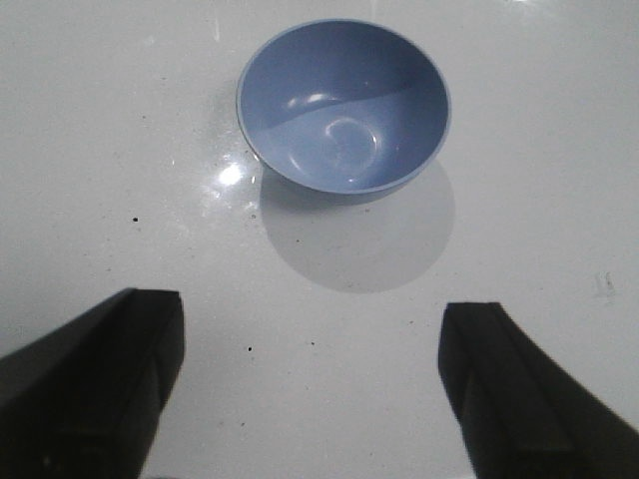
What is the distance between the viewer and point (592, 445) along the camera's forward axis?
0.07m

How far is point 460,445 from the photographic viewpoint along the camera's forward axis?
277 millimetres

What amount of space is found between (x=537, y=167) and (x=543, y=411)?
314mm

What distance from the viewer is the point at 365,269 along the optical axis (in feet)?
1.05

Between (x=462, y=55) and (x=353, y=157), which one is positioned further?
(x=462, y=55)

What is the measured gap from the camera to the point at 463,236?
332mm

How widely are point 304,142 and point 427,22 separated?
6.39 inches

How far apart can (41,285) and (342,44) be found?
25.4 centimetres

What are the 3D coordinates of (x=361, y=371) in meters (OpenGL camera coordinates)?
(0.025, -0.092, -0.292)

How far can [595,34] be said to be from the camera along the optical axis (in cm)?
41.6

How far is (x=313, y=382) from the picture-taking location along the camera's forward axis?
0.946ft

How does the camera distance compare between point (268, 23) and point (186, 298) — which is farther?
point (268, 23)

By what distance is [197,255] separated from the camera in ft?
1.05

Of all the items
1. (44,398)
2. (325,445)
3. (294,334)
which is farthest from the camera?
(294,334)

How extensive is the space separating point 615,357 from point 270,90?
0.912ft

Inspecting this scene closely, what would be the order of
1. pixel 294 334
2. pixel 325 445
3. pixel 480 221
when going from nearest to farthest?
pixel 325 445 < pixel 294 334 < pixel 480 221

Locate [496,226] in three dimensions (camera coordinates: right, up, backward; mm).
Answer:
(120, -6, -335)

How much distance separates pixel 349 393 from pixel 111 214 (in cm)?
19.4

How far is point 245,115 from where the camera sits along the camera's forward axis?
1.007 feet

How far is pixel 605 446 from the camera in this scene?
0.226 feet

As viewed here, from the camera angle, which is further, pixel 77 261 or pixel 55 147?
pixel 55 147

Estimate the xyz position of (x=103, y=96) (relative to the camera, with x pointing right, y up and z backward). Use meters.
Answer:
(-0.164, 0.091, -0.373)

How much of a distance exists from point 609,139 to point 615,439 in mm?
357
